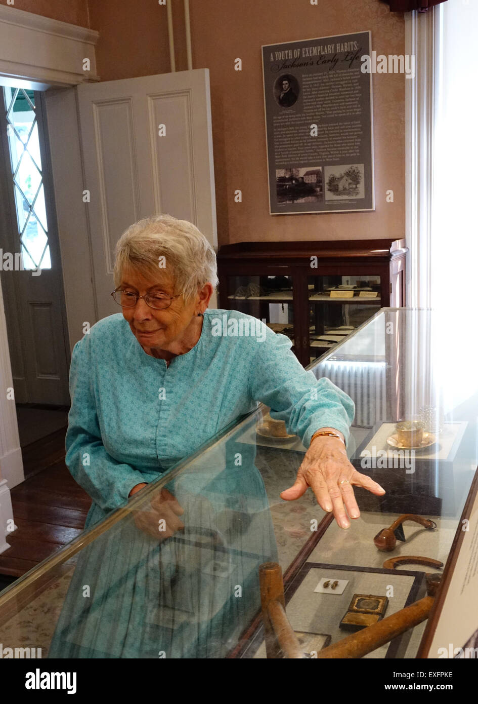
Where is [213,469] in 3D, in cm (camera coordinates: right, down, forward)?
(-5, 24, 135)

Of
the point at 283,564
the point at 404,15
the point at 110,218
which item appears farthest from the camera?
the point at 110,218

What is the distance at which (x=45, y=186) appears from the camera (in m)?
5.55

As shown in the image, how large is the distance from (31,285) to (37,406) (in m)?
1.08

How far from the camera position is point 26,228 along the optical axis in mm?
5660

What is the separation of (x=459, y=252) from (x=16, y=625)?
4134 millimetres

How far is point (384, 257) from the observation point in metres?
4.22

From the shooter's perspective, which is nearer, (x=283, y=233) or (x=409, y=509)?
(x=409, y=509)

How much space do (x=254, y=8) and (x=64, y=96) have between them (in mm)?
1570

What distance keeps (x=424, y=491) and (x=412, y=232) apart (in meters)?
3.57

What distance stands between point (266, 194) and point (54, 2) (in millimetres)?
2030

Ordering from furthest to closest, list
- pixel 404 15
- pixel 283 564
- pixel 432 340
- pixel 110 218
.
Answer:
pixel 110 218 → pixel 404 15 → pixel 432 340 → pixel 283 564

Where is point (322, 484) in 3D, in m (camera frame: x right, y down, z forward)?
(0.15, 0.25, 1.22)

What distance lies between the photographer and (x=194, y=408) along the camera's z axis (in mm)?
1692

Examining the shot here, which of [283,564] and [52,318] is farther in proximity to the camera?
[52,318]

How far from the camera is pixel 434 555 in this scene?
104cm

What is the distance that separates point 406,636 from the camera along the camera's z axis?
2.75ft

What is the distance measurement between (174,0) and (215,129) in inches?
38.5

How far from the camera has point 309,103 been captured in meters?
4.67

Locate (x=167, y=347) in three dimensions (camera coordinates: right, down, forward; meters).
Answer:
(-0.18, -0.01, 1.70)

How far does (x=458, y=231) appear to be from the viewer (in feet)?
14.6

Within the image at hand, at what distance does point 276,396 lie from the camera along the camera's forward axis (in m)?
1.67

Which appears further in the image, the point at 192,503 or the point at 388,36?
the point at 388,36
